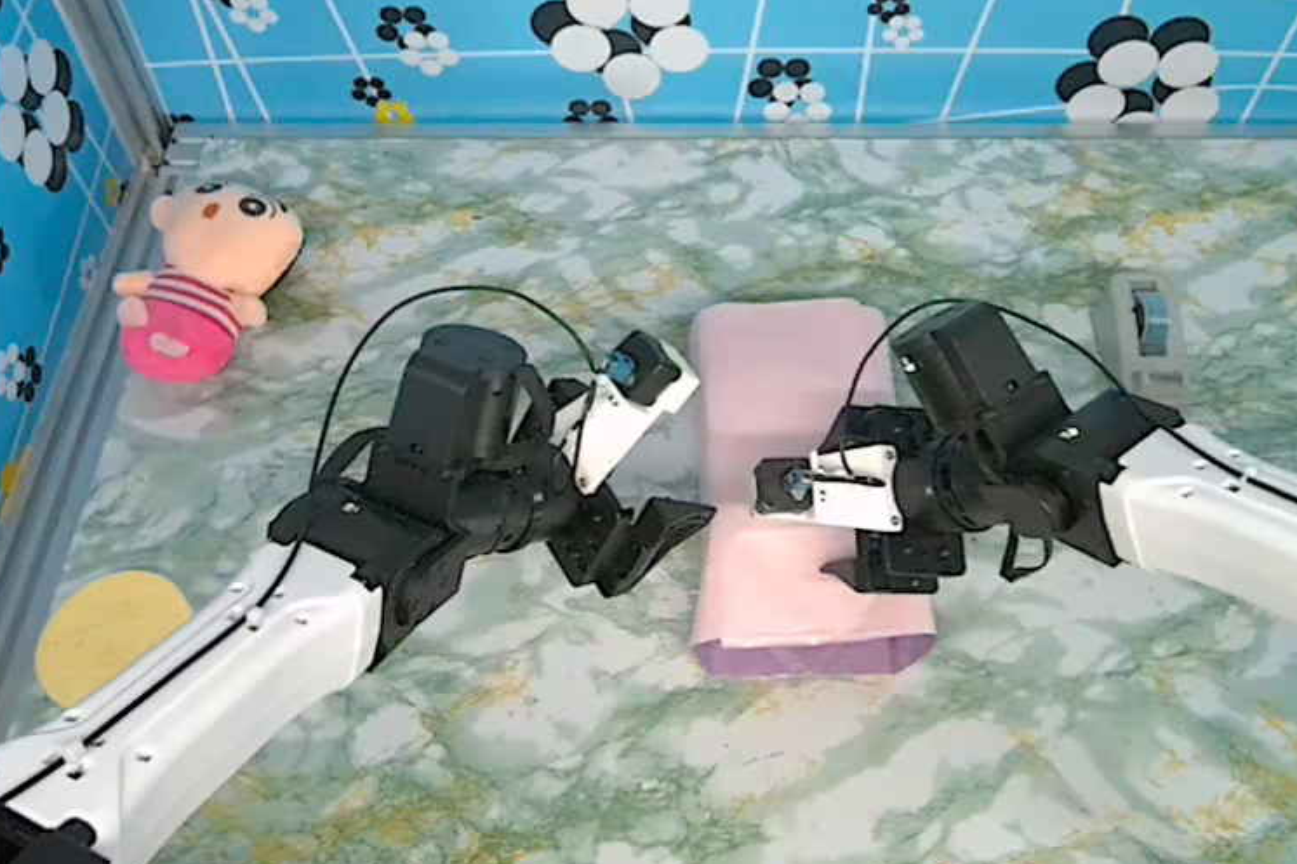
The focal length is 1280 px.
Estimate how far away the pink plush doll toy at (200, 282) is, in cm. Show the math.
Edges: (151, 380), (249, 184)
Physical size ≈ 17.6 cm
Size in the image = √((249 - 151)² + (380 - 184)²) = 219 px
Distance = focal length × physical size / size in the image = 1280 × 17.6 / 219 = 102.9 cm
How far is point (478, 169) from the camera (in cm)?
120.5
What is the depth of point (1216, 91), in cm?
123.4
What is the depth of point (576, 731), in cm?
87.7
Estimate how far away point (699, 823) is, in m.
0.836
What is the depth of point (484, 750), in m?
0.868
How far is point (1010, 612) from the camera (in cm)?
92.7
